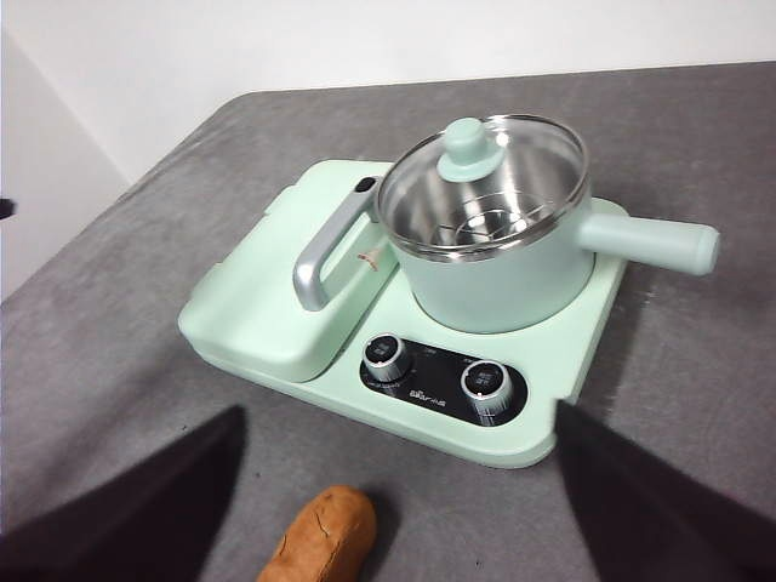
finger alignment to the potato @ column 327, row 542 = Left 45 mm, down 208 mm.
the knob @ column 486, row 384 left/right from fingers = Right 59 mm.
L/R of the lid @ column 486, row 184 w.r.t. gripper = Right.
